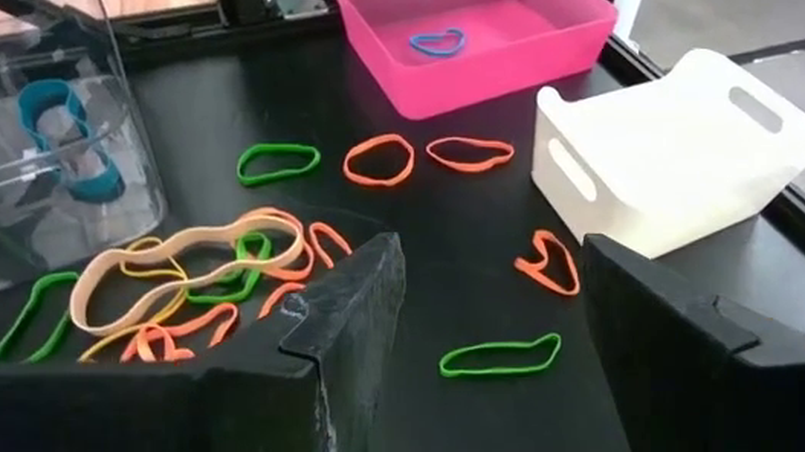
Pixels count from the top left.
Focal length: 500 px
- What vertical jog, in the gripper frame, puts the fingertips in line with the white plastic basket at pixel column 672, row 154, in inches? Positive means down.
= 3.4
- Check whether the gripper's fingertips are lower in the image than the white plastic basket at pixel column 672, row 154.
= yes
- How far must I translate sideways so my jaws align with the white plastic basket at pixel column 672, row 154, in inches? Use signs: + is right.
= 7.5
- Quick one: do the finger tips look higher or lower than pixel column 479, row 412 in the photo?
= higher
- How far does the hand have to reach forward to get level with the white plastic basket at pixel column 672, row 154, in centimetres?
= 33.4
